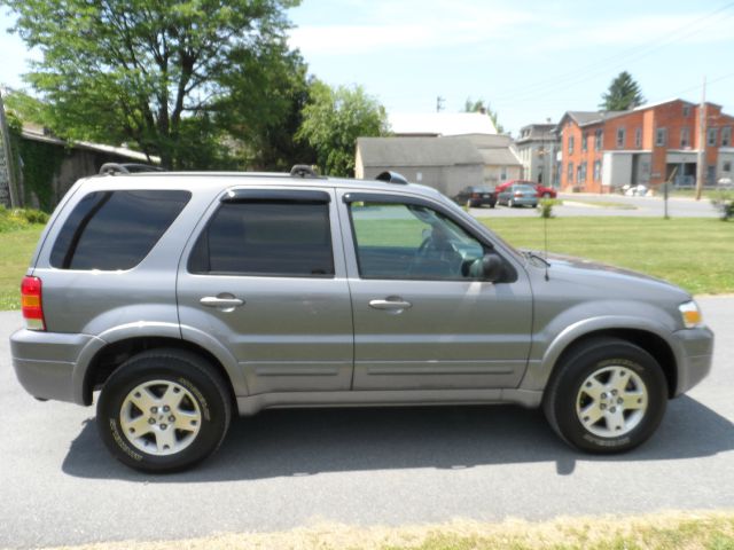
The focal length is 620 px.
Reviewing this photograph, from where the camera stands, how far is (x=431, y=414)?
191 inches

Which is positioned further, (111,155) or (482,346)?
(111,155)

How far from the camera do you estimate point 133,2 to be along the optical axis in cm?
3031

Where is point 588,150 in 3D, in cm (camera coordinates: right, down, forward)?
(2458, -1378, 6825)

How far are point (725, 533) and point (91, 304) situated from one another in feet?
12.0

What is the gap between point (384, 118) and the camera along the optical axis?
63.7 m

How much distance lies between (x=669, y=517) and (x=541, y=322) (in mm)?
1286

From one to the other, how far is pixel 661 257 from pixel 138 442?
40.7 ft

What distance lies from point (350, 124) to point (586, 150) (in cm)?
2823

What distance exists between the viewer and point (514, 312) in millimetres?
3908

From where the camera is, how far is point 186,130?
112ft

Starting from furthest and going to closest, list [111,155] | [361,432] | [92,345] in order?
1. [111,155]
2. [361,432]
3. [92,345]

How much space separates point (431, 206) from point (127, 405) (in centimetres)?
228

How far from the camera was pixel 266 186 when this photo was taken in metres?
3.96

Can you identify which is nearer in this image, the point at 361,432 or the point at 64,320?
the point at 64,320

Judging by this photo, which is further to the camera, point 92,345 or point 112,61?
point 112,61

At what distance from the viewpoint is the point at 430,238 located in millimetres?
4207

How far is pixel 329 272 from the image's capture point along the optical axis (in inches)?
152

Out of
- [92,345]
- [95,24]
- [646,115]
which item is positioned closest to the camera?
[92,345]

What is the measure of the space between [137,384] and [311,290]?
1193 millimetres

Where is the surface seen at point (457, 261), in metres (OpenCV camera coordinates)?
(0.59, -0.09, 4.04)

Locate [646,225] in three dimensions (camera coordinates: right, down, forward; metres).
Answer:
(10.31, -1.84, 22.75)

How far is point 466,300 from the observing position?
3.89m
